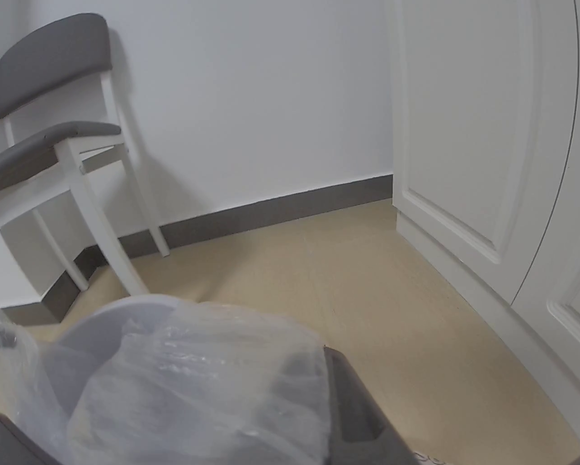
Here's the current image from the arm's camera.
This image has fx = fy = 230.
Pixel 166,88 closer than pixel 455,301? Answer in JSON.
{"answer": false}

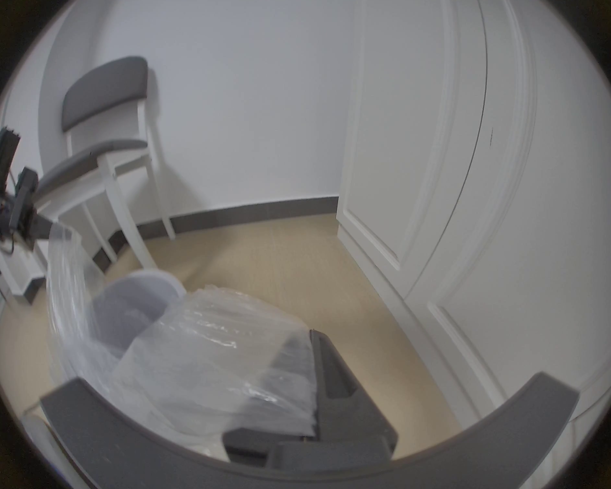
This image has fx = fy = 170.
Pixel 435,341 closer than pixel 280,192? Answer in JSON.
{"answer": true}

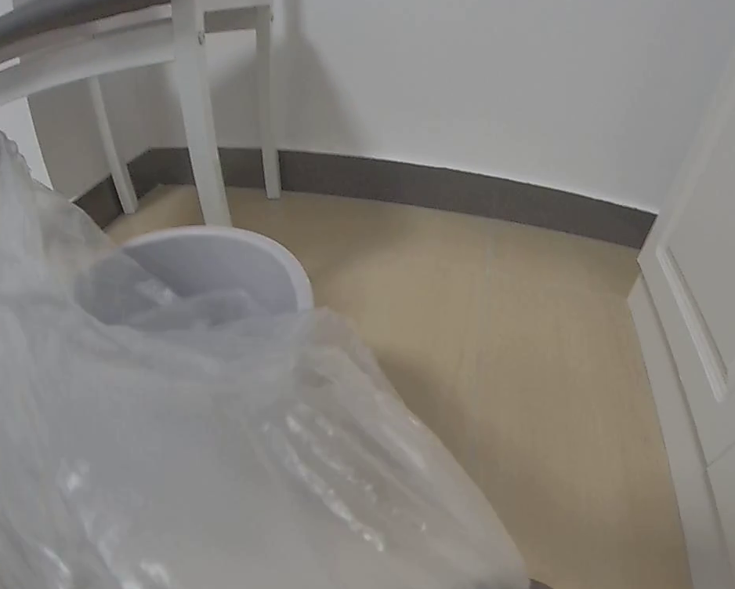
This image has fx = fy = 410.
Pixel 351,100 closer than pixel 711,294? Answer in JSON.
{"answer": false}

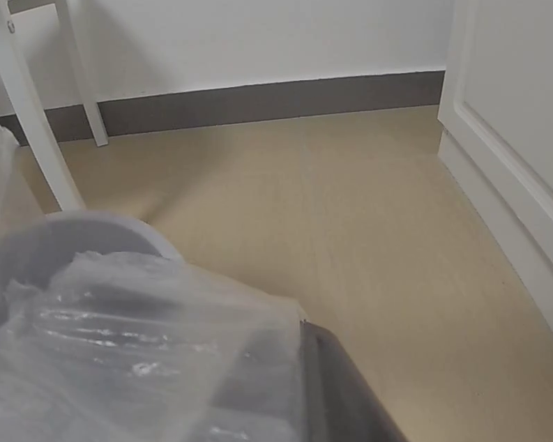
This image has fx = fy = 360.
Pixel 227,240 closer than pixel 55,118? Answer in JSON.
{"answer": true}

